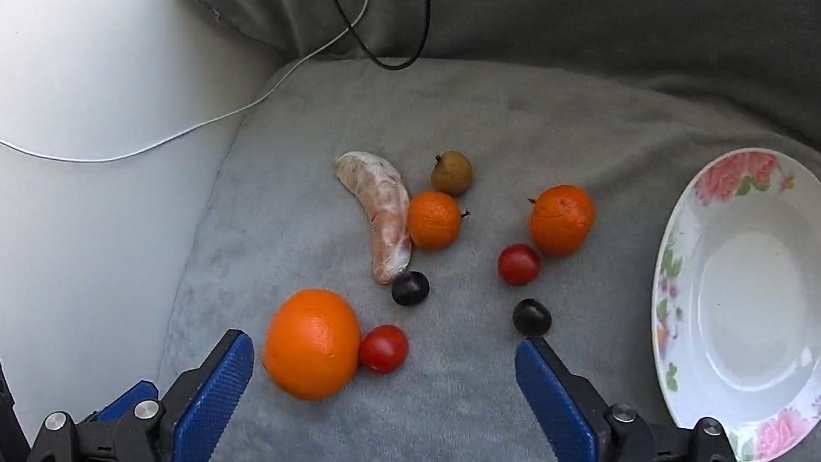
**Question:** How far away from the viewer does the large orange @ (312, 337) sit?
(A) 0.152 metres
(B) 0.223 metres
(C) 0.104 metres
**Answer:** (B)

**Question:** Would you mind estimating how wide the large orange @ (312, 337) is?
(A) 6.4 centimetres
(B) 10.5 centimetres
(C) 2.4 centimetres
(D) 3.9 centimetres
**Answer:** (A)

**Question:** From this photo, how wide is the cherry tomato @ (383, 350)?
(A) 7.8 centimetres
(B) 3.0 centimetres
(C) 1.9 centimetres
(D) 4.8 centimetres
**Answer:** (B)

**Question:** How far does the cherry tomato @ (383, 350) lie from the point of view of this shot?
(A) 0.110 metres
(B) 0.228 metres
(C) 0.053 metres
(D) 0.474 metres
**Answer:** (B)

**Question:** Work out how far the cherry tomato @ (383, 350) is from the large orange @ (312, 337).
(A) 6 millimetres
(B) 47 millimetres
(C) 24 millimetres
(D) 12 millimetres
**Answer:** (B)

